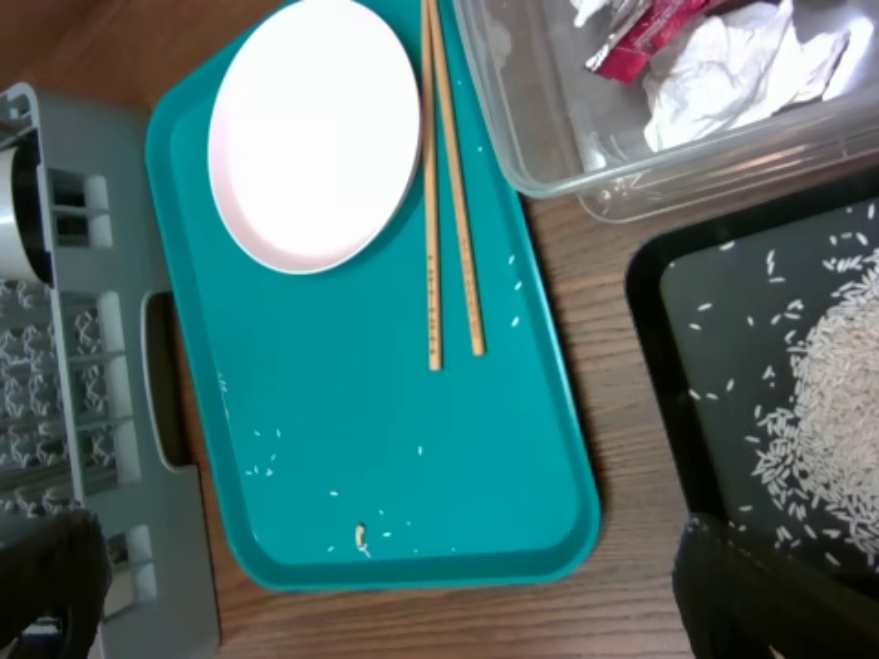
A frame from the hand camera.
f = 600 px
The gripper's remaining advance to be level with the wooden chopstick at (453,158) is 30.7 cm.
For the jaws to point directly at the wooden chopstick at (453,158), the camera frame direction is up.
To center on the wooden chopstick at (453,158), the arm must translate right.
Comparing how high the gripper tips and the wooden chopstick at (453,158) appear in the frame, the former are lower.
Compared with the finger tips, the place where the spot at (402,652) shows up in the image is lower.
